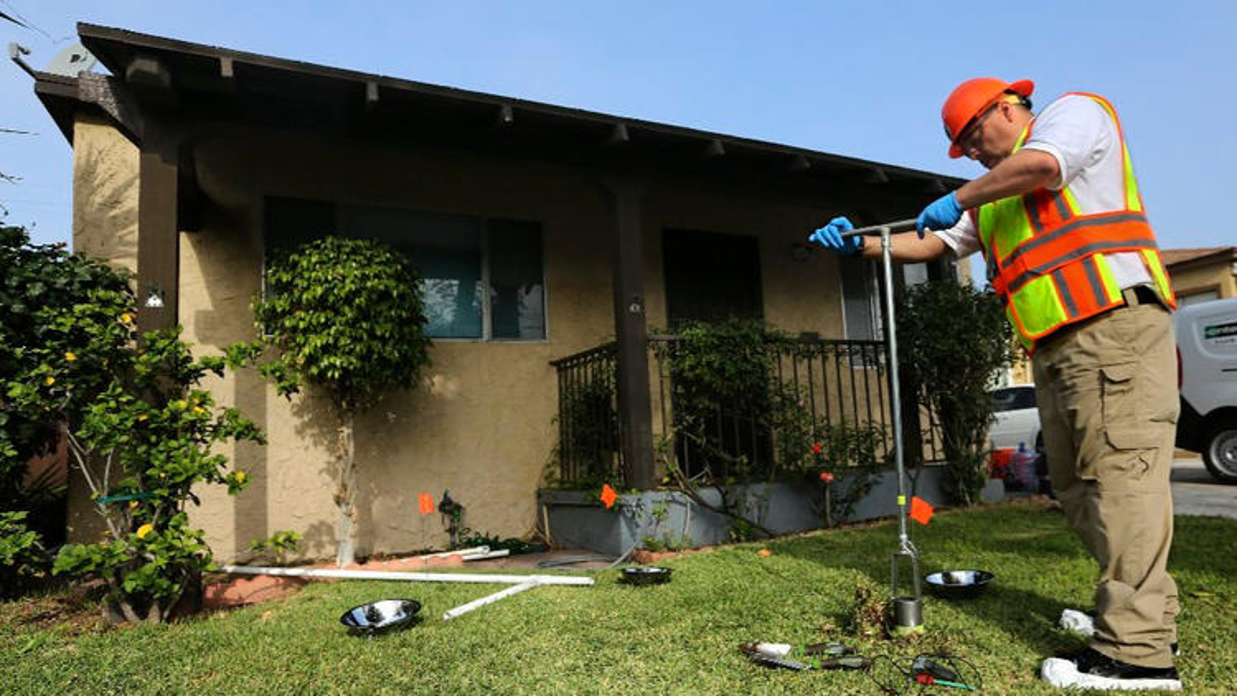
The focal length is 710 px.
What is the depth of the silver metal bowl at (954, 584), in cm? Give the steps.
Edge pixels: (923, 584), (991, 584)
True span ≈ 28.7 cm
Span in the image = 991 - 923 = 68 px
Depth = focal length * true span / span in the image = 710 * 28.7 / 68 = 299.7 cm
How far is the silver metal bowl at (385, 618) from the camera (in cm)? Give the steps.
Edge pixels: (342, 624), (422, 606)
True span ≈ 34.8 cm
Span in the image = sqrt((422 - 342)^2 + (624 - 606)^2) = 82 px
Depth = focal length * true span / span in the image = 710 * 34.8 / 82 = 301.3 cm
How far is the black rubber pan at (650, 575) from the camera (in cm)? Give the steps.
Edge pixels: (620, 575), (672, 575)
True span ≈ 26.7 cm
Span in the image = 672 - 620 = 52 px
Depth = focal length * true span / span in the image = 710 * 26.7 / 52 = 364.6 cm
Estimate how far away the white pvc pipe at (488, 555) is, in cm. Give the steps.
Edge pixels: (461, 558), (509, 552)
True span ≈ 34.9 cm
Span in the image = sqrt((509 - 461)^2 + (558 - 552)^2) = 48 px
Depth = focal length * true span / span in the image = 710 * 34.9 / 48 = 516.2 cm
